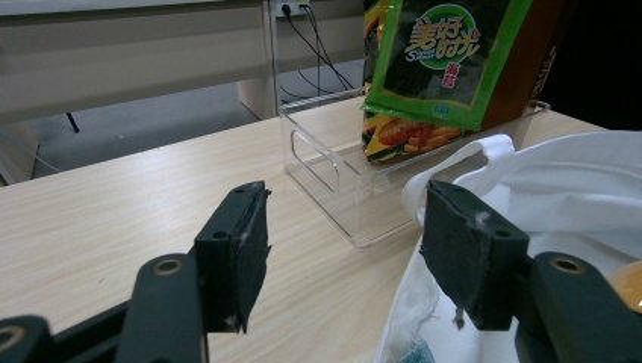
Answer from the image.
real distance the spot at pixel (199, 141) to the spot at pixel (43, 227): 197 mm
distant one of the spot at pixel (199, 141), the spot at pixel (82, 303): the spot at pixel (199, 141)
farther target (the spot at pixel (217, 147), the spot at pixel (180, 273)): the spot at pixel (217, 147)
